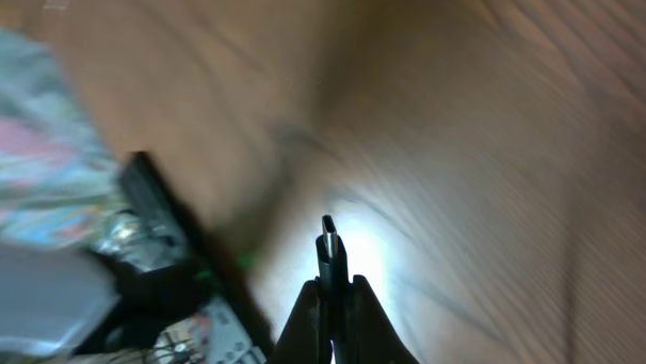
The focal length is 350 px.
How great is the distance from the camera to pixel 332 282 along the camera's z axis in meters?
0.089

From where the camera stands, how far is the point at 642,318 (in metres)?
0.249

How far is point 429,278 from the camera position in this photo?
0.316 meters

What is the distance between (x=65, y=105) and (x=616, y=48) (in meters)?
0.957

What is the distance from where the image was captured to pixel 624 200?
255mm

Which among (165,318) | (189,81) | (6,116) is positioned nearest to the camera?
(165,318)

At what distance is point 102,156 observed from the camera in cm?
95.7

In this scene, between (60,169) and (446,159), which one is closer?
(446,159)

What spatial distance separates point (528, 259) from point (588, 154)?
9.5 centimetres

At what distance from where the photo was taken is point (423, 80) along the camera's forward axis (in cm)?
32.1

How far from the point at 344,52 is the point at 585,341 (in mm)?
327

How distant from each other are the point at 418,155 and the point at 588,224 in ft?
0.468

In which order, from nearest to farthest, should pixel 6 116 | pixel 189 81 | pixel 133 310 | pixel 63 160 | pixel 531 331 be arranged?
pixel 531 331
pixel 133 310
pixel 189 81
pixel 6 116
pixel 63 160

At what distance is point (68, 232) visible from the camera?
3.593 ft

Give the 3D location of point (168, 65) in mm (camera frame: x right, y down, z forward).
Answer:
(-211, -159, 472)

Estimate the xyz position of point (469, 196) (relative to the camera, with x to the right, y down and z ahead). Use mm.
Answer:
(129, 13, 302)

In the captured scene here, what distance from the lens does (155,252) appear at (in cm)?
43.4

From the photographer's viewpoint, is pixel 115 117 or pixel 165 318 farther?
pixel 115 117

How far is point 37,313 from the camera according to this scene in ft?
0.749

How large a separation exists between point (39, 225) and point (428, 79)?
116.5cm

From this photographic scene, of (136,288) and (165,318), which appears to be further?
(165,318)

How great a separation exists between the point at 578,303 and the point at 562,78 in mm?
178

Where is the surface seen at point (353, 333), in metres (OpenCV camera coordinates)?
(0.006, 0.030, 0.069)
